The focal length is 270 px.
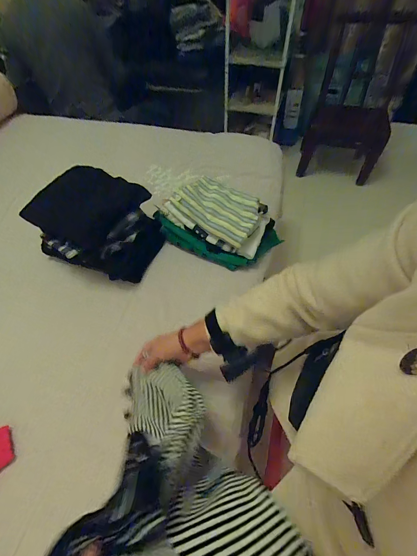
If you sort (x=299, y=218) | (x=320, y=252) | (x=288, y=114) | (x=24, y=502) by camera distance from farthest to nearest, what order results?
(x=288, y=114)
(x=320, y=252)
(x=299, y=218)
(x=24, y=502)

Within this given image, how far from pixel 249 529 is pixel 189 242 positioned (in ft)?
1.914

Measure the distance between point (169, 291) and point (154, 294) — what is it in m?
0.040

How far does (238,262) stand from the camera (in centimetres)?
70.4

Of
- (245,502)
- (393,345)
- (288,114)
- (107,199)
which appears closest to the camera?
(393,345)

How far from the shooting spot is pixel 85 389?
609 millimetres

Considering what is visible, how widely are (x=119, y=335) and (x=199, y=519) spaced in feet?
1.481

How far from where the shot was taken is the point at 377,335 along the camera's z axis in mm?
233

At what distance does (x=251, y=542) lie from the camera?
269mm

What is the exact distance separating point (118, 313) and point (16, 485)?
37.2 centimetres

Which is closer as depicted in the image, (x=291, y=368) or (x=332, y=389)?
(x=332, y=389)

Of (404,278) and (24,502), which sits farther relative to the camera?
(24,502)

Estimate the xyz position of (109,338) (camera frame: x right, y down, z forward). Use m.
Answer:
(-0.243, 0.150, 0.656)

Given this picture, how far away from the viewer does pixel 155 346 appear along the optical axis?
502 millimetres

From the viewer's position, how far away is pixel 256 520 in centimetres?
28.8

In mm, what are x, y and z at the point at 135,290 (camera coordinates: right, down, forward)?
(-188, 33, 692)

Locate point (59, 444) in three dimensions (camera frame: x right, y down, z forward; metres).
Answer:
(-0.308, 0.343, 0.551)

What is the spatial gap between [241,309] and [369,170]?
58.44 inches

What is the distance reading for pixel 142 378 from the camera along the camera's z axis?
49.8 centimetres

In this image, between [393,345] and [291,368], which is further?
[291,368]

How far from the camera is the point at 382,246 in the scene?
0.264 m

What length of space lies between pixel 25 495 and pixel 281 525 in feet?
1.606

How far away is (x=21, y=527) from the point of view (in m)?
0.474
